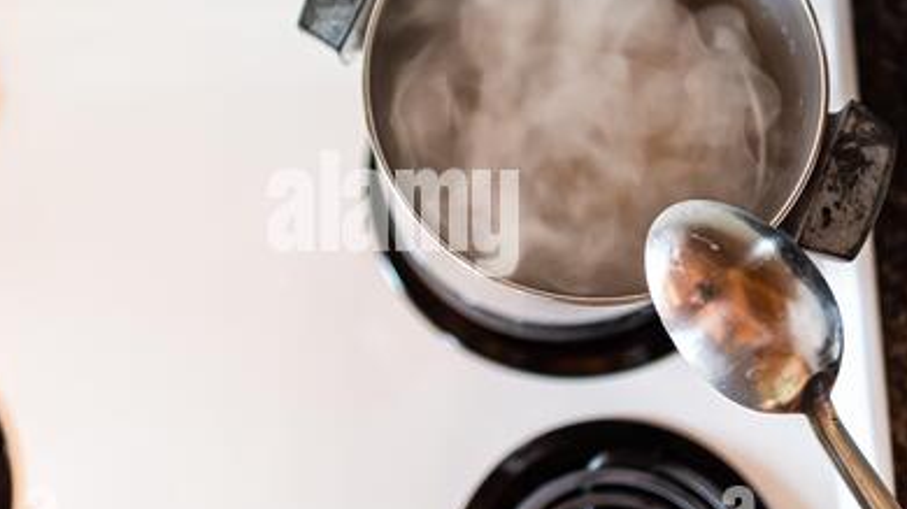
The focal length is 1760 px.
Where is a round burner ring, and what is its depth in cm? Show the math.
Pixel: (612, 505)
Endpoints: (470, 503), (766, 507)
Apparent span = sqrt((766 - 470)**2 + (507 - 503)**2) = 296 px
Physical span ~ 14.8 cm
Distance from the camera = focal length * physical span / apparent span = 1760 * 14.8 / 296 = 88.0 cm
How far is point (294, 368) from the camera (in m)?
0.920
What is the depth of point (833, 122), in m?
0.819
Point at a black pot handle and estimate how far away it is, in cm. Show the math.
Pixel: (850, 184)
Endpoints: (826, 254), (870, 112)
Apparent span = sqrt((870 - 826)**2 + (254 - 112)**2) = 149 px
Physical span ~ 6.9 cm
Distance from the camera = focal length * physical span / apparent span = 1760 * 6.9 / 149 = 81.5 cm
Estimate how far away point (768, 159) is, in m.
0.870
